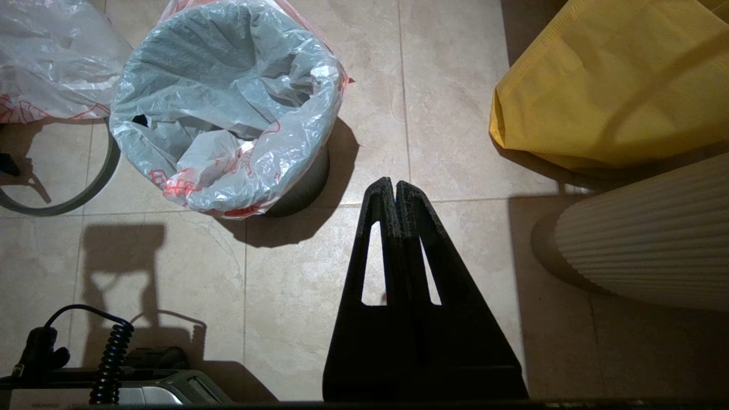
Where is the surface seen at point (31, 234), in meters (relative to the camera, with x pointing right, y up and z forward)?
(-0.619, -0.060, 0.667)

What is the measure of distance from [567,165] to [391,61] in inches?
15.16

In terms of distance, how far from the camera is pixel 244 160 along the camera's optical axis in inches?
17.13

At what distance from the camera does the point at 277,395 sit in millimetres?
616

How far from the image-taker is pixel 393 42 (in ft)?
2.389

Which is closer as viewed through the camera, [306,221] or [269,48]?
[269,48]

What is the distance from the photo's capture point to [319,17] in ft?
2.423

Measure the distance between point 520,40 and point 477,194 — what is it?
332mm

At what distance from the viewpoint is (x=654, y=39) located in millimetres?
386

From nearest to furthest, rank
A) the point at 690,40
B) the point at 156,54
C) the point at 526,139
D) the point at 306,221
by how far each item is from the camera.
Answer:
the point at 690,40, the point at 156,54, the point at 526,139, the point at 306,221

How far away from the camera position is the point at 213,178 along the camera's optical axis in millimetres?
430

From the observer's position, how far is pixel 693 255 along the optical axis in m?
0.358

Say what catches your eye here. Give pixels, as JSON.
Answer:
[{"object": "black bin", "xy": [304, 185]}]

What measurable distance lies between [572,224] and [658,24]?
0.889 feet

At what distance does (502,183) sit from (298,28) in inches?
17.70

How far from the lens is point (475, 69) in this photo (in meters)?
0.717

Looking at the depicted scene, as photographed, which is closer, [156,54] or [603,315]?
[156,54]

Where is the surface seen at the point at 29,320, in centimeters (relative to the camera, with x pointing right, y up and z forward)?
(-59.9, -21.2, 64.2)
